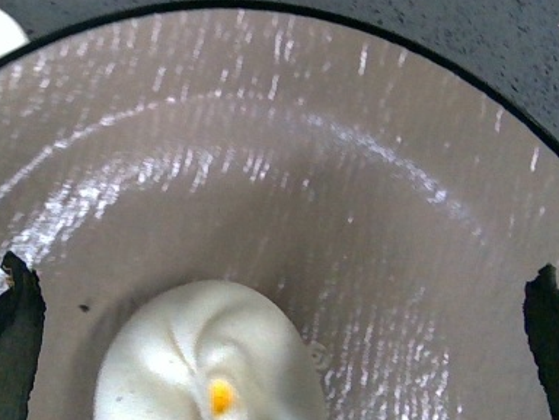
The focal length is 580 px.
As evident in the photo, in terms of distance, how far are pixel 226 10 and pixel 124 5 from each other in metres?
0.089

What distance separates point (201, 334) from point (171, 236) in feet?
0.144

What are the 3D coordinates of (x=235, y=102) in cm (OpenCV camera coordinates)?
(-1.4, -3.3, 17.7)

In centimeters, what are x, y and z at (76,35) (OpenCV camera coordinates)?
(-6.0, -5.1, 16.3)

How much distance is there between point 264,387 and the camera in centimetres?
13.0

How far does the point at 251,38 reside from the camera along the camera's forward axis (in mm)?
176

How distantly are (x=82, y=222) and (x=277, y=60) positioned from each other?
7.6cm

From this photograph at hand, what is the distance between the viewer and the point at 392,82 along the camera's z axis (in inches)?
7.01

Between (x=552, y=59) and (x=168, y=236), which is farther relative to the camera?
(x=552, y=59)

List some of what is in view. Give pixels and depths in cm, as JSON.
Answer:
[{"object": "beige black-rimmed round plate", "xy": [341, 142], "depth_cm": 18.0}]

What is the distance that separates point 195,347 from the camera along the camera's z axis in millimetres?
133

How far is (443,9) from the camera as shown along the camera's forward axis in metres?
0.262

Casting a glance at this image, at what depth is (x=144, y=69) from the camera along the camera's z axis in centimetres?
17.0

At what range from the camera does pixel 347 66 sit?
0.585 ft

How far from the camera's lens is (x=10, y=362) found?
0.084 m

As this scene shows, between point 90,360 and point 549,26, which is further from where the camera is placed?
point 549,26

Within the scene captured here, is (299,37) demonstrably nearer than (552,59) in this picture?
Yes

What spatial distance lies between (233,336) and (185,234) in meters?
0.047
